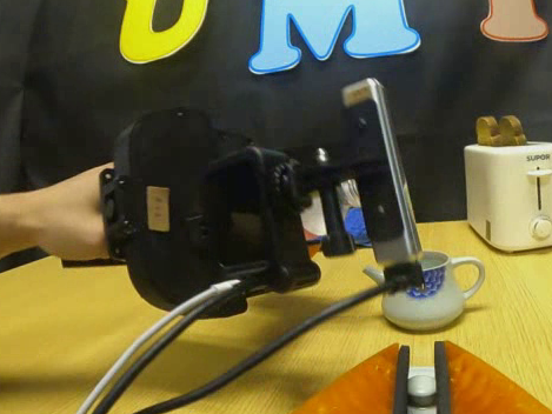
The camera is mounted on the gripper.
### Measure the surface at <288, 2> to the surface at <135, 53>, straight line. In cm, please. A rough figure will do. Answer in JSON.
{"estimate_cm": 40}

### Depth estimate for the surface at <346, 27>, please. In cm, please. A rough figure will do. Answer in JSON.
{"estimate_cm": 67}

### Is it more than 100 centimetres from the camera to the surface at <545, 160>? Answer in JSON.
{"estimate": false}

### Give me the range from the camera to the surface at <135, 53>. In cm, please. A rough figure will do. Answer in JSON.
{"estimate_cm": 81}

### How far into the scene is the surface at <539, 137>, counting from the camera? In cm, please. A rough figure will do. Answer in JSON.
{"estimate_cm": 59}

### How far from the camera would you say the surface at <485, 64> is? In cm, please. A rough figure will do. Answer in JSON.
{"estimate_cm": 60}

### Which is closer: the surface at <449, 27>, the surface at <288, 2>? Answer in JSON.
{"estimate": "surface at <449, 27>"}

